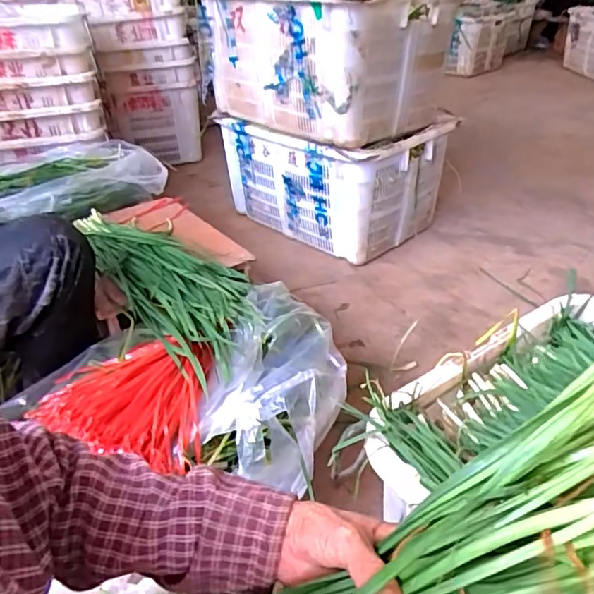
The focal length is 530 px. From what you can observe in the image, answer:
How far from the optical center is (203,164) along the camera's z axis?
2.127 m

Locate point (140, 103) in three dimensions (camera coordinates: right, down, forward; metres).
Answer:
(-0.583, -0.723, 1.980)

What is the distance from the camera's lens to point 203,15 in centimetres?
136.4

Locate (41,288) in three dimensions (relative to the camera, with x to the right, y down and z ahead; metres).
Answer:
(-0.389, -0.013, 0.807)

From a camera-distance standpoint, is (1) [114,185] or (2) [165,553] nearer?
(2) [165,553]

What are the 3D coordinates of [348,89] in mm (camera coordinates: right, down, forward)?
(121, -484, 1236)

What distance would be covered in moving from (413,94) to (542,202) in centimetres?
91.5

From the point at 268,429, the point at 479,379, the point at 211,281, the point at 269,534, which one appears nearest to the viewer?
the point at 269,534

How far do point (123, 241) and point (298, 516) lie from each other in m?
0.835

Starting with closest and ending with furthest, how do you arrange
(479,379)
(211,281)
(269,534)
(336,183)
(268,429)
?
(269,534) → (479,379) → (268,429) → (211,281) → (336,183)

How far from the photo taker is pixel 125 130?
207.2 centimetres

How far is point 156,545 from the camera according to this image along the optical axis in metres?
0.365

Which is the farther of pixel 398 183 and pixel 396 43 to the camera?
pixel 398 183

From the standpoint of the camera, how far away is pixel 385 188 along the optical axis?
147.2 centimetres

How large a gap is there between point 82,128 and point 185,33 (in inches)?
20.85

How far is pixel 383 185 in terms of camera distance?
145.9cm

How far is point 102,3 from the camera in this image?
1.730 meters

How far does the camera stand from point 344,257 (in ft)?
5.309

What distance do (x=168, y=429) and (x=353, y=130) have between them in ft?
2.896

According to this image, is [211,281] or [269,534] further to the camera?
[211,281]

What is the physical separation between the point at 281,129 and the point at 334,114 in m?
0.217

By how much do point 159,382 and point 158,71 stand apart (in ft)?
4.853

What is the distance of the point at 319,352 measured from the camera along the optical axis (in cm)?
91.1
